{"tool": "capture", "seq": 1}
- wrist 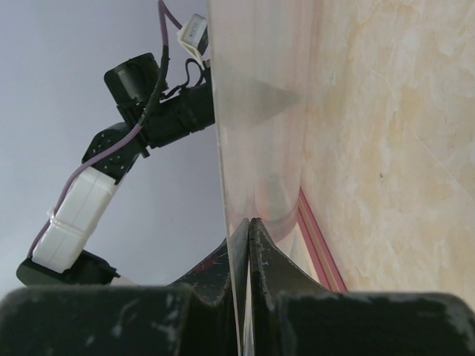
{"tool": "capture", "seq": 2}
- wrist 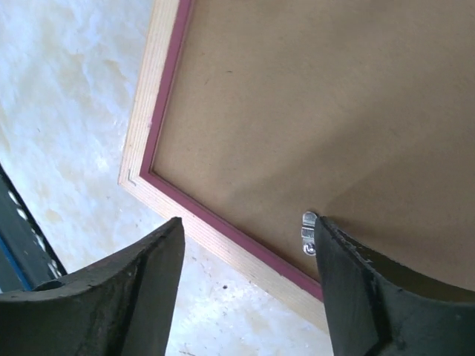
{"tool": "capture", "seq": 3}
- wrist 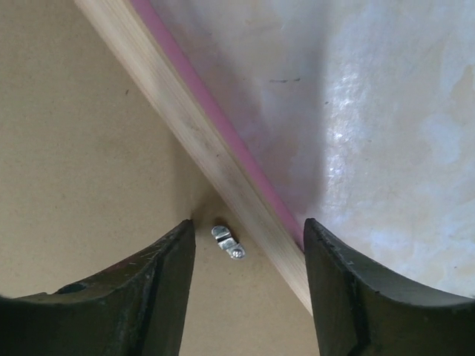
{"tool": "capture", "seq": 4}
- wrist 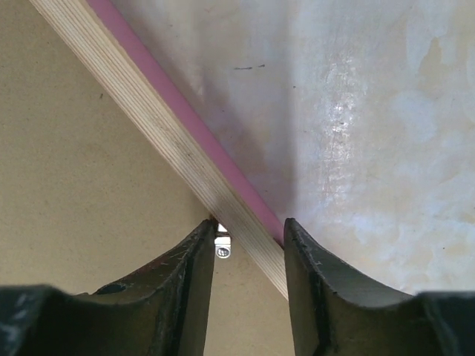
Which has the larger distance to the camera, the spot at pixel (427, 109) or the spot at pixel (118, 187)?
the spot at pixel (118, 187)
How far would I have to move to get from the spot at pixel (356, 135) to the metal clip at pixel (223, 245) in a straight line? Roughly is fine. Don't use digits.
eighty millimetres
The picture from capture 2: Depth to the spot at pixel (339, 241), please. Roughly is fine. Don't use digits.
one hundred ten millimetres
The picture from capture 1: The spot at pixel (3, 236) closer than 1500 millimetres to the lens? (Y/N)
Y
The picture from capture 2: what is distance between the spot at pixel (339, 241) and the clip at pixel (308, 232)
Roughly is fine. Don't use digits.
forty-one millimetres
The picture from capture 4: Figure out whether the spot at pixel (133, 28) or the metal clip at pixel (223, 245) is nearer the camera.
the spot at pixel (133, 28)
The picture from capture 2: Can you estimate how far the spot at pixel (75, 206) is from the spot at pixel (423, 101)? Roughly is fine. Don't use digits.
two hundred fifty-two millimetres
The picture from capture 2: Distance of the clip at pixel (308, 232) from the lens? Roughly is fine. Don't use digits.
one hundred fifty millimetres
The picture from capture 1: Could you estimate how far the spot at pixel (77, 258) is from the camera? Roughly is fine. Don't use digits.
five hundred thirty-two millimetres
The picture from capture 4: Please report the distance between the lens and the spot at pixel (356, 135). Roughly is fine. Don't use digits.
one hundred thirty-eight millimetres
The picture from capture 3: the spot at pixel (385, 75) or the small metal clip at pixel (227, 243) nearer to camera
the spot at pixel (385, 75)
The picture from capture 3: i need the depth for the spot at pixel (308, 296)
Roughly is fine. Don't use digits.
one hundred seventy-one millimetres
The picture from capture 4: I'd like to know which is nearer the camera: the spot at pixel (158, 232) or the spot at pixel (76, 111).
the spot at pixel (76, 111)
